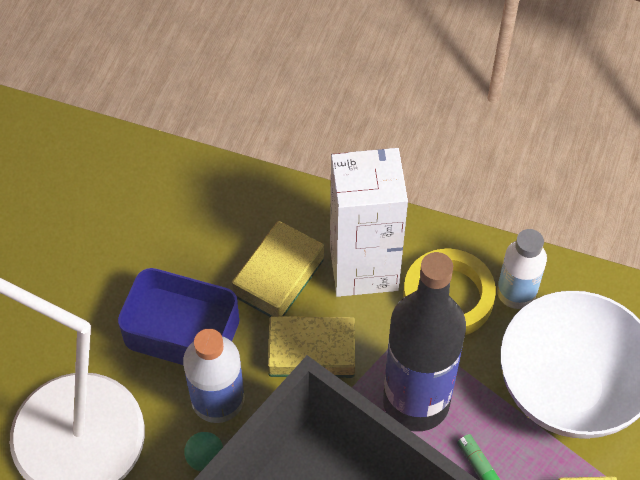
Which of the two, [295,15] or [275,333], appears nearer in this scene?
[275,333]

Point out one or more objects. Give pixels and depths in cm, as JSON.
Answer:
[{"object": "tray", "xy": [174, 313], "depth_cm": 150.3}]

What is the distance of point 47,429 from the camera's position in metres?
1.41

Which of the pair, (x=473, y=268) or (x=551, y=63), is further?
(x=551, y=63)

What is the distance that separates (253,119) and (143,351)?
1415mm

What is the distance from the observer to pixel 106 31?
2.96m

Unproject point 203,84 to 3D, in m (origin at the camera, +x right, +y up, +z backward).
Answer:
(-0.262, 0.349, -2.882)

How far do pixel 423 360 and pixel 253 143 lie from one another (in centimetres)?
157.6

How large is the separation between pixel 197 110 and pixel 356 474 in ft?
5.17

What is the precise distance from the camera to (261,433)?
1.32m

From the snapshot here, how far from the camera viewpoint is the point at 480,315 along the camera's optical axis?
1477 mm

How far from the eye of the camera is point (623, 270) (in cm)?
153.6

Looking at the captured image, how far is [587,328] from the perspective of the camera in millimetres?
1470

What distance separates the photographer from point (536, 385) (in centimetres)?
145.2

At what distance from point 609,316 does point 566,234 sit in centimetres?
123.9

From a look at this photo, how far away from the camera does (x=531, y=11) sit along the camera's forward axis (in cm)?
299.3

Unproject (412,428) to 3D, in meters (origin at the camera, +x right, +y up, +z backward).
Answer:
(0.103, -0.209, -1.422)

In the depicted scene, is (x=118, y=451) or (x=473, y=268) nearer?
(x=118, y=451)
